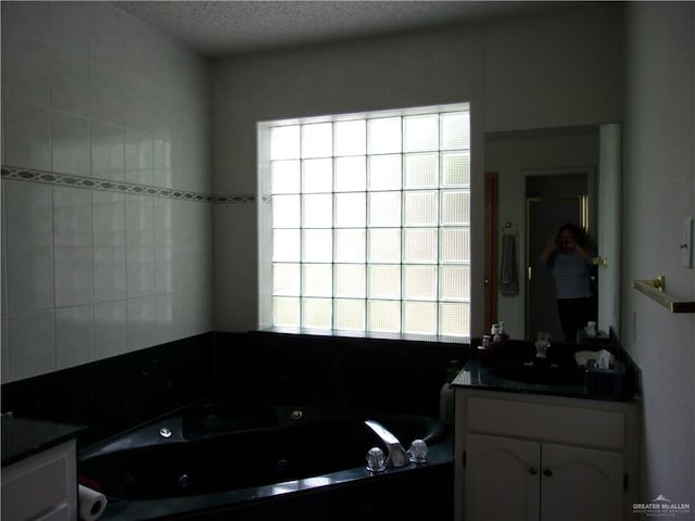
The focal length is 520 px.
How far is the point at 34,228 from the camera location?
2021 mm

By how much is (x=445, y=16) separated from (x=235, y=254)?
1.73 metres

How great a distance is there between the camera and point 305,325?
10.3 feet

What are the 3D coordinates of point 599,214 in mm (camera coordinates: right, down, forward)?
(1186, -217, 2432)

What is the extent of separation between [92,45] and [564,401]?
2.50 meters

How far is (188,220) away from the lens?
292 cm

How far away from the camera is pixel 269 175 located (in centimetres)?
317

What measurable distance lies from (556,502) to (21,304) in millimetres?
2211

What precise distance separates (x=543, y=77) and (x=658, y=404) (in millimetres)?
1604

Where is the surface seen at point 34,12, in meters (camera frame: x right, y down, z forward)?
(-1.23, -0.97, 2.03)

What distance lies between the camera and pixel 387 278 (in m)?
2.95

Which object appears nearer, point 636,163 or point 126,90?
point 636,163

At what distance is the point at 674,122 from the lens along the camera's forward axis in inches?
53.9

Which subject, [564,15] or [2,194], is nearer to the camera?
[2,194]

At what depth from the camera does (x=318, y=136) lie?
3.08m

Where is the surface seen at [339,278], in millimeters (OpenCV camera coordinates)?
(-48, 105, 3043)

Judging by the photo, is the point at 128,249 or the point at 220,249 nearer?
the point at 128,249

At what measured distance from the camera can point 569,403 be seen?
2.03 meters

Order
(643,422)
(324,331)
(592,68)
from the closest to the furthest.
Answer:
(643,422)
(592,68)
(324,331)

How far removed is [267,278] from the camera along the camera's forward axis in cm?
314

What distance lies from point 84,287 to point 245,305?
3.31 ft

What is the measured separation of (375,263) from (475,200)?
0.68m

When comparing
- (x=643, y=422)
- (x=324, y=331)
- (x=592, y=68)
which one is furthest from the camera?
(x=324, y=331)
